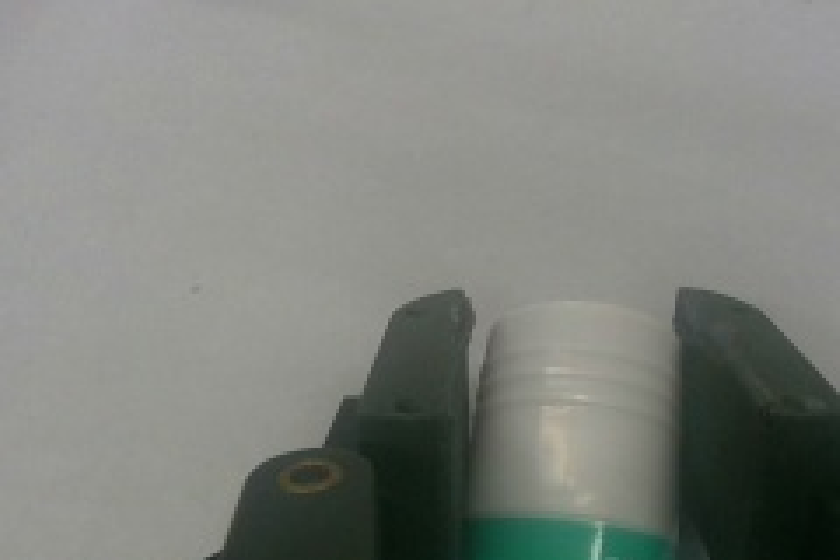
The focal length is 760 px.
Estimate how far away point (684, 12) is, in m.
0.139
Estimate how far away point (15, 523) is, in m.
0.105
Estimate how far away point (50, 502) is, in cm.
10.6
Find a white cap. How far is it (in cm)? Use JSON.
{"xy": [582, 383], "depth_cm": 8.7}
